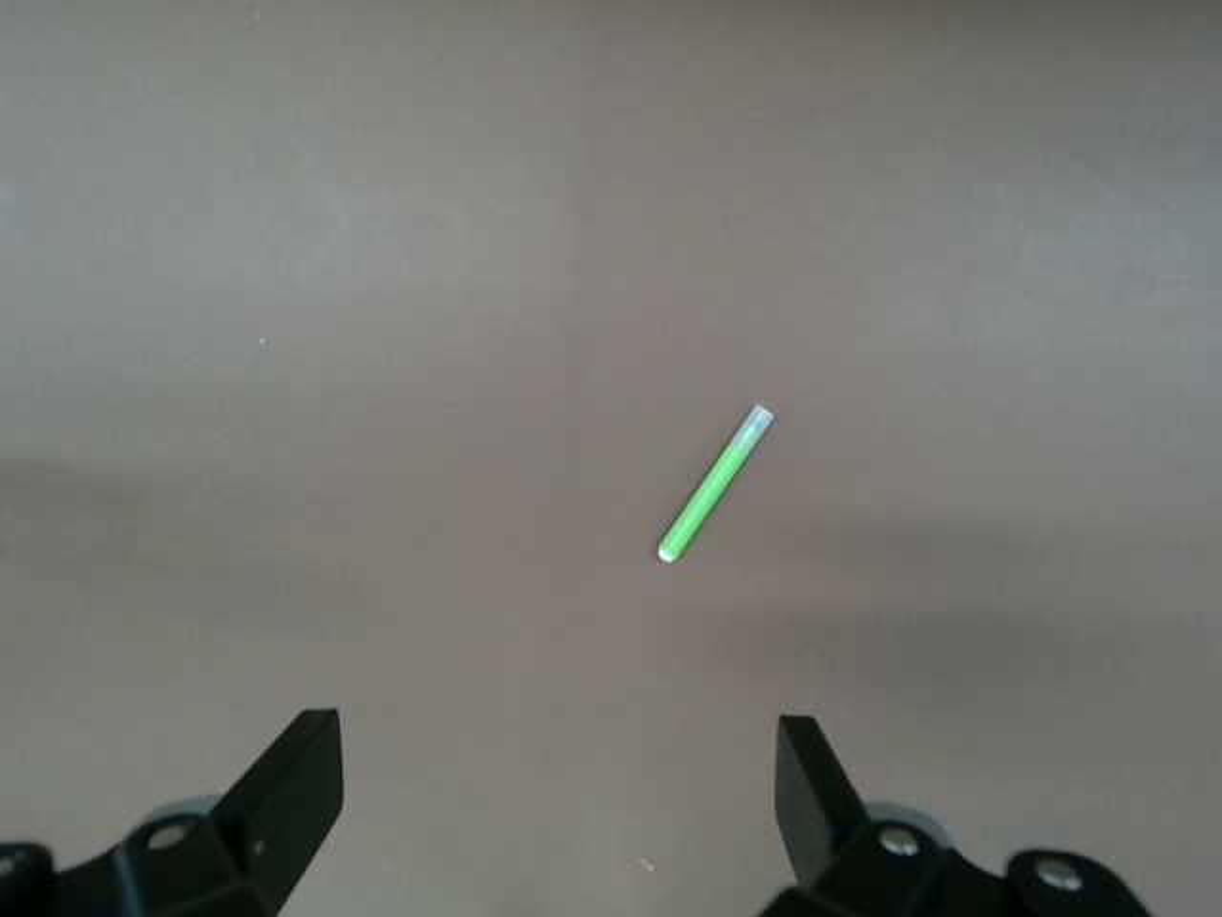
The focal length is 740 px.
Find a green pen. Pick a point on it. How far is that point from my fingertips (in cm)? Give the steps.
Where the fingertips would meet: pixel (567, 730), depth ≈ 16.4 cm
Green pen: pixel (757, 421), depth ≈ 53.0 cm
Forward = object depth - fingertip depth = 53.0 - 16.4 = 36.6 cm
Right of the fingertips ≈ 11.2 cm
Down from the fingertips ≈ -8.9 cm
Distance = sqrt(forward^2 + right^2 + down^2) = sqrt(36.6^2 + 11.2^2 + (-8.9)^2) = 39.3 cm
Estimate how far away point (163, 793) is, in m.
0.60
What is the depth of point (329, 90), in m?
0.51
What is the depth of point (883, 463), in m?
0.54
